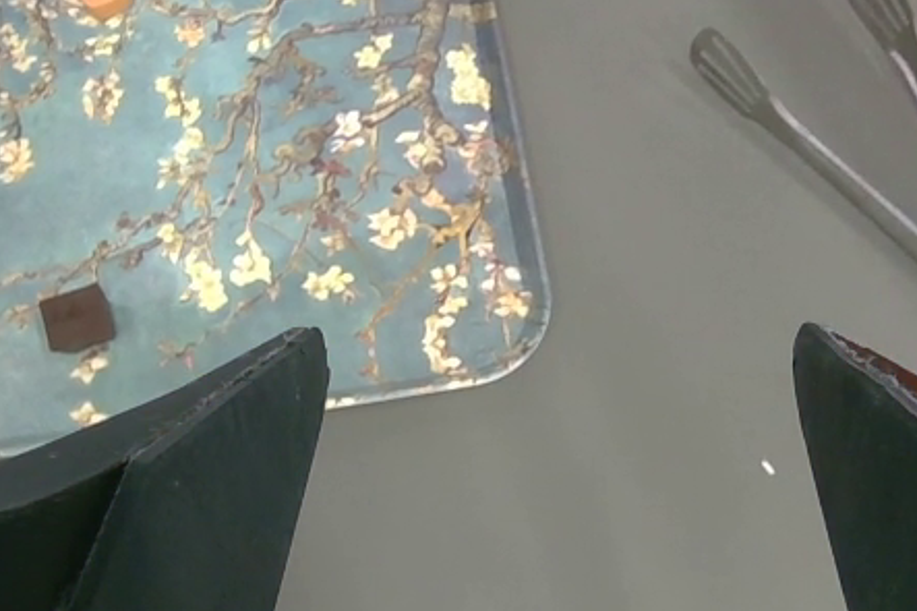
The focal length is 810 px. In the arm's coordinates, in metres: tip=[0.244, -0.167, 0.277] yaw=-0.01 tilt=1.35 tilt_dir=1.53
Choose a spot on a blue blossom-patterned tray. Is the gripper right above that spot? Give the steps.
Blue blossom-patterned tray: at (278, 148)
Where the gripper would land: (489, 533)
Error right in the picture ≈ -0.124 m
Error up in the picture ≈ 0.194 m
Picture right, in the arm's axes = (cos(yaw), sin(yaw)) = (cos(-0.01), sin(-0.01)) = (1.000, -0.010)
Picture up, in the arm's axes = (-sin(yaw), cos(yaw)) = (0.010, 1.000)
Move = error right · picture right + error up · picture up = -0.124 · (1.000, -0.010) + 0.194 · (0.010, 1.000) = (-0.122, 0.195) m
New position = tip + move = (0.244, -0.167) + (-0.122, 0.195) = (0.122, 0.028) m
Length of the move = √((-0.122)² + 0.195²) = 0.230 m
Lined up (within 0.02 m)? 0.230 ≥ 0.02, so no
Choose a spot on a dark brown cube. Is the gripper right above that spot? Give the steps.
Dark brown cube: at (79, 322)
Where the gripper would land: (489, 533)
Error right in the picture ≈ -0.196 m
Error up in the picture ≈ 0.085 m
Picture right, in the arm's axes = (cos(yaw), sin(yaw)) = (cos(-0.01), sin(-0.01)) = (1.000, -0.010)
Picture up, in the arm's axes = (-sin(yaw), cos(yaw)) = (0.010, 1.000)
Move = error right · picture right + error up · picture up = -0.196 · (1.000, -0.010) + 0.085 · (0.010, 1.000) = (-0.195, 0.087) m
New position = tip + move = (0.244, -0.167) + (-0.195, 0.087) = (0.049, -0.080) m
Length of the move = √((-0.195)² + 0.087²) = 0.214 m
Lined up (within 0.02 m)? 0.214 ≥ 0.02, so no
